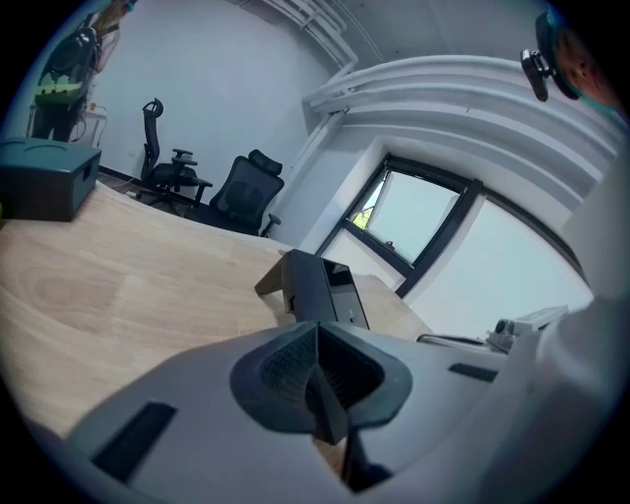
**Tell me how far into the scene pixel column 384, row 123 sits, measured from the camera. (in m) A rough figure will do.**
1.09

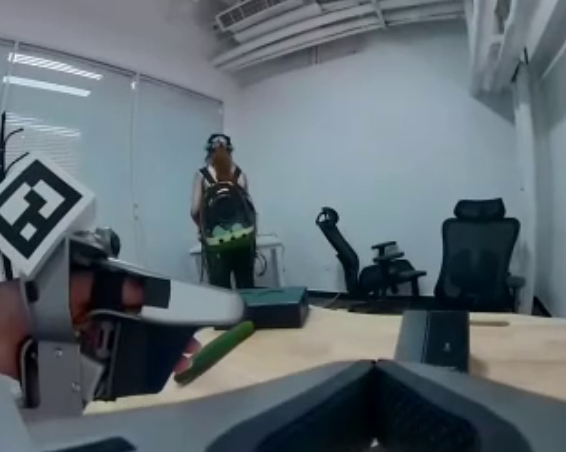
**Tell me how far into the scene pixel column 389, row 135 sits, measured from the camera. (in m) A rough figure will do.**
2.29

